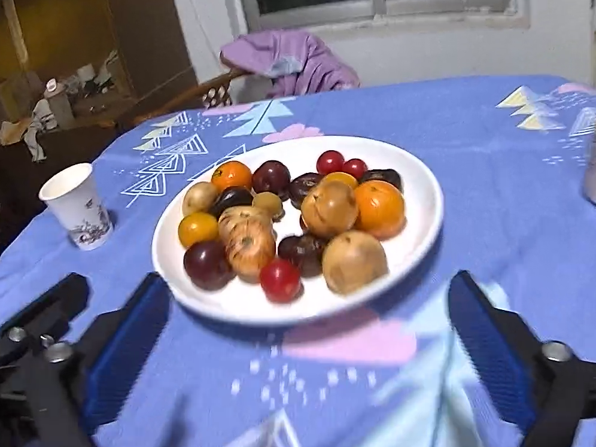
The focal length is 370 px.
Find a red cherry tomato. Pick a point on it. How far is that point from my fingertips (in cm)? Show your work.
Where the fingertips would meet: pixel (313, 276), depth ≈ 12.9 cm
Red cherry tomato: pixel (279, 277), depth ≈ 25.1 cm
Forward = object depth - fingertip depth = 25.1 - 12.9 = 12.2 cm
Right of the fingertips ≈ -2.3 cm
Down from the fingertips ≈ 3.6 cm
Distance = √(forward² + right² + down²) = √(12.2² + (-2.3)² + 3.6²) = 12.9 cm
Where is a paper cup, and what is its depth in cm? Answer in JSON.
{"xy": [69, 194], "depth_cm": 33.3}
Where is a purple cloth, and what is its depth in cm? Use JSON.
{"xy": [299, 64], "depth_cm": 110.1}
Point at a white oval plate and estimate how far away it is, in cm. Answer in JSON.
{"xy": [239, 302], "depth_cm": 26.8}
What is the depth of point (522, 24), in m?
1.15
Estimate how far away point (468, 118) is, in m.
0.47
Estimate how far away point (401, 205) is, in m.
0.29
